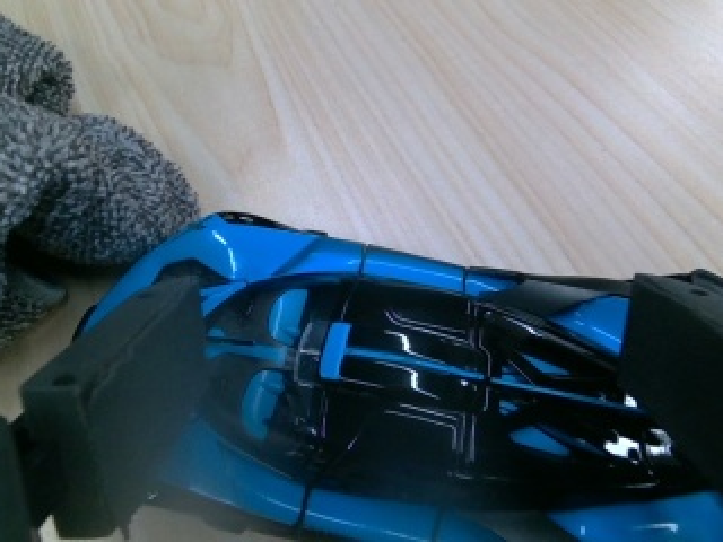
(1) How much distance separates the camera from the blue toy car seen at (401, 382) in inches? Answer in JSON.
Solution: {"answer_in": 3.4}
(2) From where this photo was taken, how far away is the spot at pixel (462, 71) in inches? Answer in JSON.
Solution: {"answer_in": 7.3}
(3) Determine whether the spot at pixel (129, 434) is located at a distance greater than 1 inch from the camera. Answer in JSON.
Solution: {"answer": true}
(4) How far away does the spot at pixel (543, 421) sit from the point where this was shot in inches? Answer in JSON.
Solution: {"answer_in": 3.6}
